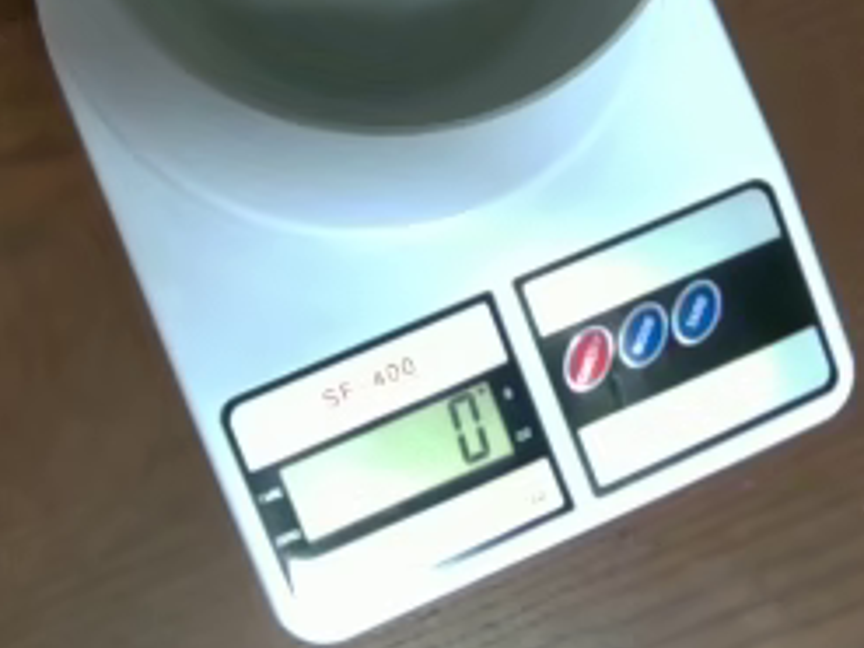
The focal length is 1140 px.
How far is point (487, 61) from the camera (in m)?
0.238
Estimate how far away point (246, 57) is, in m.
0.239
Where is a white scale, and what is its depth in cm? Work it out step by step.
Pixel: (498, 309)
Edge pixels: (142, 278), (729, 43)
Size in pixels = sqrt((729 - 142)^2 + (278 - 43)^2) = 632 px
True size: about 15.0 cm
Distance = focal length * true size / size in pixels = 1140 * 15.0 / 632 = 27.1 cm
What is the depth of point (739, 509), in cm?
28.8
